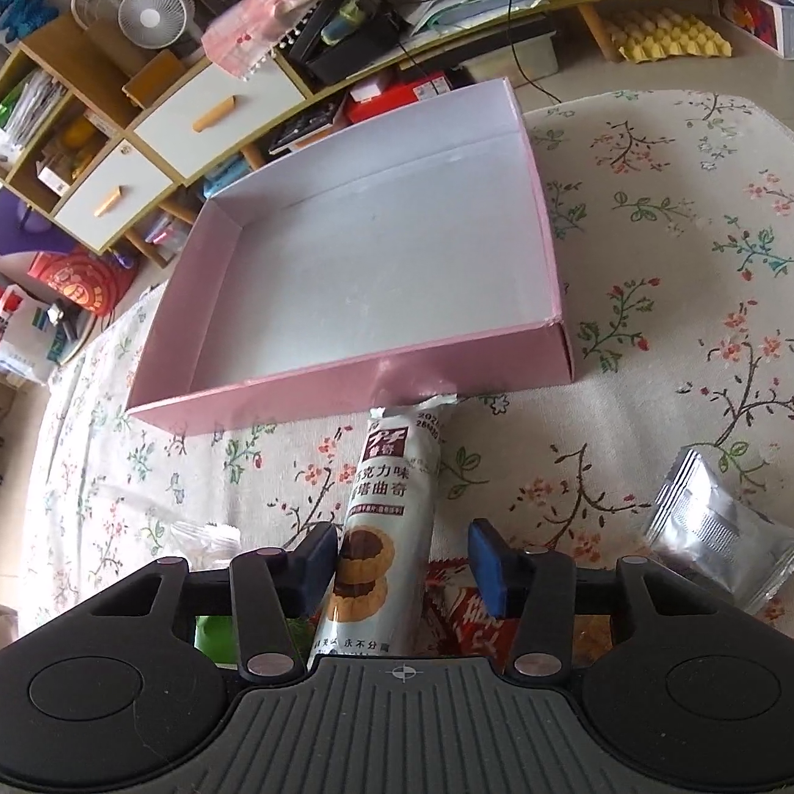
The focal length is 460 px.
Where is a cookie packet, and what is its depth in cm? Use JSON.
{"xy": [372, 604], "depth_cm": 12.9}
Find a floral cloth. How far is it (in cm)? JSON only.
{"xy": [728, 276], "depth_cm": 16.0}
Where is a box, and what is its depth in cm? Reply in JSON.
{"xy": [382, 265], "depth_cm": 25.2}
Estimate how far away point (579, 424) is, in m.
0.172
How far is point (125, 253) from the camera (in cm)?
112.3
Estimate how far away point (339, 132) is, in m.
0.265
